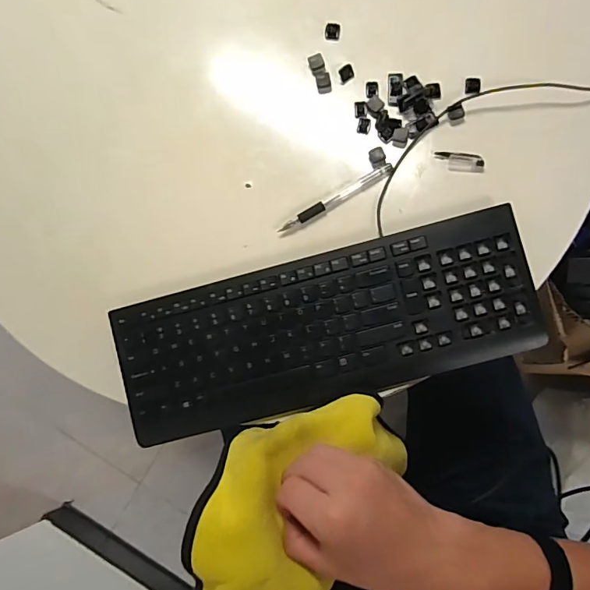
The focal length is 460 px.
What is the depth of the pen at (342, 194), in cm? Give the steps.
Edge pixels: (278, 232), (392, 167)
Real size parallel to the image plane ≈ 13.7 cm
Apparent size = √((392 - 278)² + (232 - 167)²) = 131 px
Distance from the camera = focal length × real size / apparent size = 460 × 13.7 / 131 = 48.1 cm
